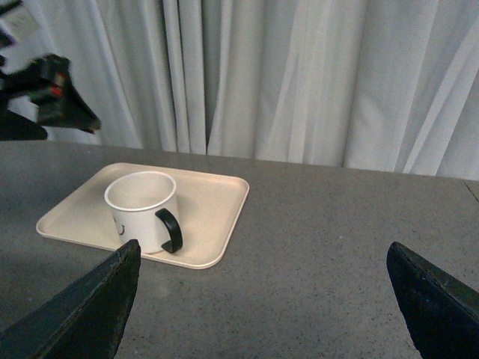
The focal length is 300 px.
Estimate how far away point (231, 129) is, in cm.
63.6
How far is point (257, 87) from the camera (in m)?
0.565
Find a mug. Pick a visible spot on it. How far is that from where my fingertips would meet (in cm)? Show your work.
Where the fingertips would meet: pixel (263, 250), depth ≈ 10.0 cm
Mug: pixel (140, 198), depth ≈ 45.1 cm
Forward = object depth - fingertip depth = 45.1 - 10.0 = 35.1 cm
Right of the fingertips ≈ -15.9 cm
Down from the fingertips ≈ 0.1 cm
Straight-line distance = sqrt(forward^2 + right^2 + down^2) = sqrt(35.1^2 + (-15.9)^2 + 0.1^2) = 38.5 cm
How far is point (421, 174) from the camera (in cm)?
58.8
